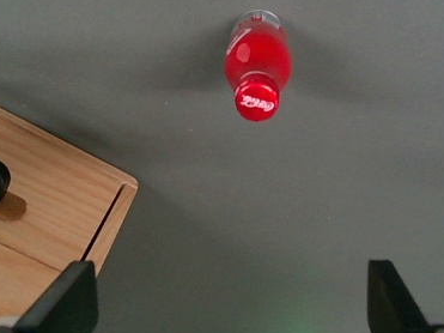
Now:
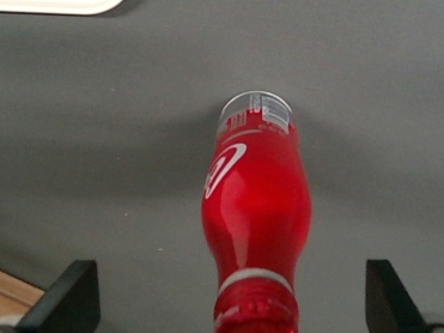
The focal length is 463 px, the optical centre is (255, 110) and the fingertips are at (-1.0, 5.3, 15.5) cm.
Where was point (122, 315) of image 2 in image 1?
[162, 181]
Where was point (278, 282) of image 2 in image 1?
[270, 77]
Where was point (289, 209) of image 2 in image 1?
[275, 54]
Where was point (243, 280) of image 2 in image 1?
[249, 75]
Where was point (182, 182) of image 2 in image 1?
[207, 78]
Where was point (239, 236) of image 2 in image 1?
[246, 61]
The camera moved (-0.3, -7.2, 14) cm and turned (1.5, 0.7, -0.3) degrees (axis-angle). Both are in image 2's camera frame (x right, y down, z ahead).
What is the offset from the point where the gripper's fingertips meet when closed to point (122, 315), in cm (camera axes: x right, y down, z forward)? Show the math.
In image 1: (162, 181)
Lens distortion: small
Corrected for the turn = (162, 181) rotated by (-1.5, -0.7, 0.3) degrees = (155, 193)
Disparity in y = 193 − 315 = -122 px
Pixels from centre = 193 − 110 = 83 px
Depth = (focal length × move down − pixels from centre × move ahead) / disparity = (463 × (-7.2) − 83 × 14) / (-122) = (-3333.6 − 1162) / (-122) = -4495.6 / (-122) = 36.8 cm
Right of the camera ≈ -10.7 cm
Down from the camera ≈ 16.5 cm
From the fingertips = (right, down, depth) − fingertips = (-10.7, 16.5, 36.8) − (-1.0, 5.3, 15.5) = (-9.7, 11.2, 21.3) cm
If I closed now, would that point be between the fingertips? no
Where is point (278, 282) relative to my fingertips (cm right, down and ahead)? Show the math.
In image 1: (270, 77)
Lens distortion: small
Corrected for the turn = (270, 77) rotated by (-1.5, -0.7, 0.3) degrees = (264, 89)
Disparity in y = 89 − 282 = -193 px
Pixels from centre = 89 − 110 = -21 px
Depth = (focal length × move down − pixels from centre × move ahead) / disparity = (463 × (-7.2) − (-21) × 14) / (-193) = (-3333.6 − (-294)) / (-193) = -3039.6 / (-193) = 15.7 cm
Right of the camera = (x − centre x) × depth / focal length = (278 − 255) × 15.7 / 463 = 0.8 cm
Down from the camera = (y − centre y) × depth / focal length = (282 − 110) × 15.7 / 463 = 5.8 cm
From the fingertips = (right, down, depth) − fingertips = (0.8, 5.8, 15.7) − (-1.0, 5.3, 15.5) = (1.8, 0.5, 0.2) cm
If I closed now, would that point be between the fingertips? yes
